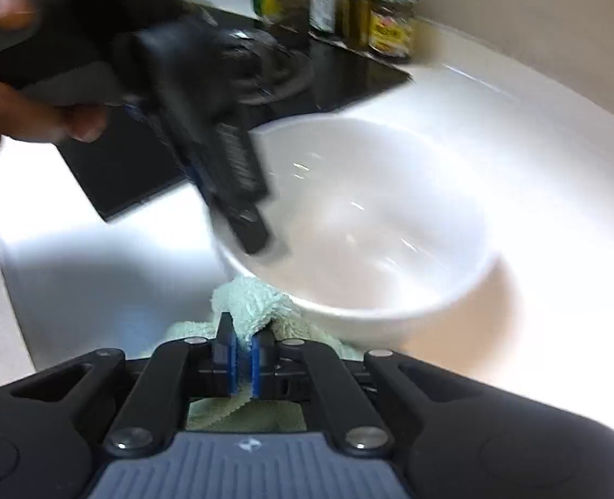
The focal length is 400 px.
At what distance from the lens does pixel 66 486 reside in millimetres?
39

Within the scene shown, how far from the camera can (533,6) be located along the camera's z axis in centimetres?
37.8

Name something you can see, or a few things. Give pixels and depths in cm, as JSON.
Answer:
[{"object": "pale green cloth", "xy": [255, 302], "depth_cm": 12.2}]

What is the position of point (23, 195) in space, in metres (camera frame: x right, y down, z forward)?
(-0.257, -0.047, 0.297)

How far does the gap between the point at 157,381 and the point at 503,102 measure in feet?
1.718

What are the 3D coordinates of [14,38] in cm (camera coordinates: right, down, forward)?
(-10.1, -7.5, 9.8)

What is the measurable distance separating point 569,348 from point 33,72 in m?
0.335

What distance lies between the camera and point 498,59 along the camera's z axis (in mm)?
453

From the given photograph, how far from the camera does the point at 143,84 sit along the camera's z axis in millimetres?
132

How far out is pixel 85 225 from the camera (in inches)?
10.95

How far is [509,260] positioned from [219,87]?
250mm

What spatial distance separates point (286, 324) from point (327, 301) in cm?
11.7

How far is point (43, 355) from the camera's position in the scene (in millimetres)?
203

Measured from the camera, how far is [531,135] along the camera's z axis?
0.404m

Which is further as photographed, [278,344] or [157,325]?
[157,325]

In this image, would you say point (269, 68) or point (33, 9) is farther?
point (269, 68)

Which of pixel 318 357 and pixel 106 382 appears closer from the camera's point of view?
pixel 106 382

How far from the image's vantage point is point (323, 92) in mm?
426
